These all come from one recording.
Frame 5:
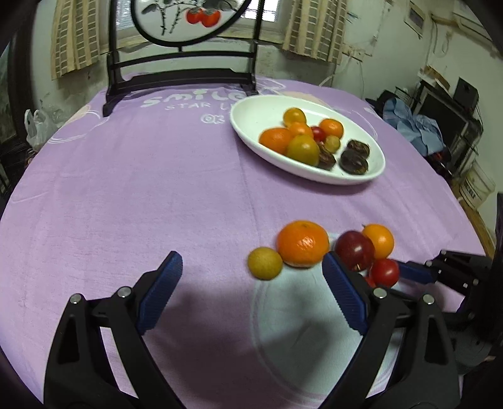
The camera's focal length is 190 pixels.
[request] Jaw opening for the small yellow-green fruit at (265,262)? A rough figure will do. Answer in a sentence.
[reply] Width-wise, the small yellow-green fruit at (265,262) comes in at 3 cm.
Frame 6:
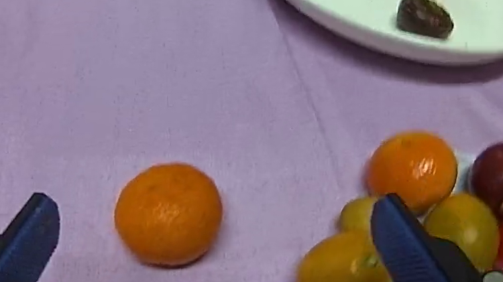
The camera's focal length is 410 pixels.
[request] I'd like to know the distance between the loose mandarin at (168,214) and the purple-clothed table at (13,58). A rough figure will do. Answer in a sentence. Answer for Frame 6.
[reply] As the crow flies, the loose mandarin at (168,214) to the purple-clothed table at (13,58) is 17 cm.
